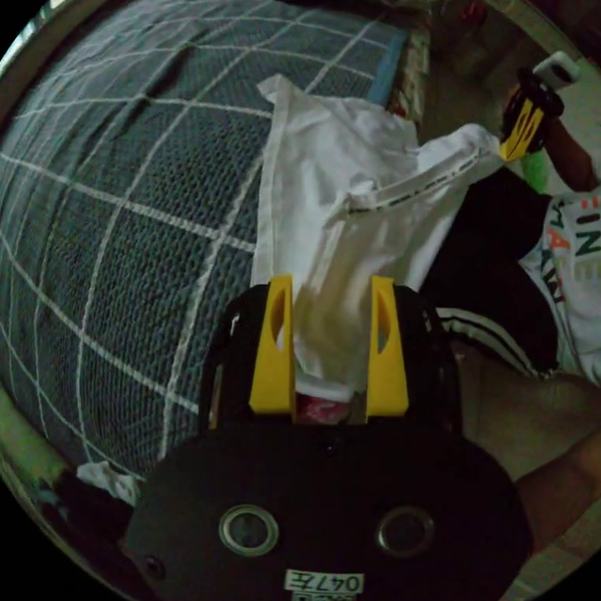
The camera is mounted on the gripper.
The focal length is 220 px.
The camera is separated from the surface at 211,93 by 233 millimetres.
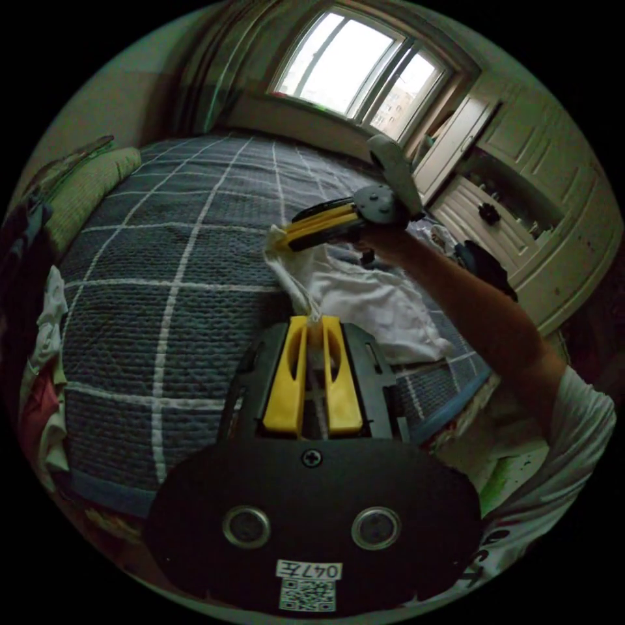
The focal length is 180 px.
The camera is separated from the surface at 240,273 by 270 millimetres.
